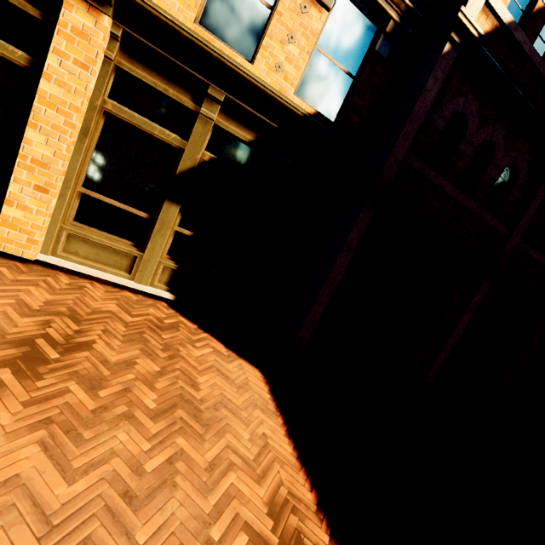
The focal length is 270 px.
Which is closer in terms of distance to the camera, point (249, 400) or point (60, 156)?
point (249, 400)

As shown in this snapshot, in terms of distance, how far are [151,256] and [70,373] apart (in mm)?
2428

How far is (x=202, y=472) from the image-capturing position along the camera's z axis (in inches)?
90.7

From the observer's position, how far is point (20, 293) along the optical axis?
3.44 metres

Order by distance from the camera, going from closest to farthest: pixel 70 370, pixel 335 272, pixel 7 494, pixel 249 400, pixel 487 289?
pixel 7 494
pixel 70 370
pixel 249 400
pixel 335 272
pixel 487 289

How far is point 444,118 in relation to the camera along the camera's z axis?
5031mm

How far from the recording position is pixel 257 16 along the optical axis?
14.4ft

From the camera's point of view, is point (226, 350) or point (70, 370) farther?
point (226, 350)

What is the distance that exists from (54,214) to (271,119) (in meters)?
3.71

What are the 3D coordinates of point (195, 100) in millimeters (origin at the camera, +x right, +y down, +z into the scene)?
(-1219, -2713, 4309)

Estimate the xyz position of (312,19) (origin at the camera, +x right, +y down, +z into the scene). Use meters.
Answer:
(0.67, -4.22, 4.54)

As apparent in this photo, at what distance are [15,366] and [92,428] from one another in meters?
0.97

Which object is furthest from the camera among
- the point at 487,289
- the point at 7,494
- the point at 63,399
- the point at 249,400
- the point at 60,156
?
the point at 487,289

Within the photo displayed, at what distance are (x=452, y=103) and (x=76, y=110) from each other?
20.3ft

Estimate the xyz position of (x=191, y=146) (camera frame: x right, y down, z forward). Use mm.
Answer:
(-1317, -2035, 4414)

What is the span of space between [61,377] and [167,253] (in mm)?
2771

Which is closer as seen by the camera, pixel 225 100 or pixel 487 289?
pixel 225 100

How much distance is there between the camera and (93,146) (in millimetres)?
4129

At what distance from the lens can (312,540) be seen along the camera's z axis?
218cm

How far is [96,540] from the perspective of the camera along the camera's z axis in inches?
63.7

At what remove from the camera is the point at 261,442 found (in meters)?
2.90

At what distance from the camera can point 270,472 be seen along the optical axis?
2605 mm

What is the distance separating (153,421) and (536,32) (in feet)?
29.1
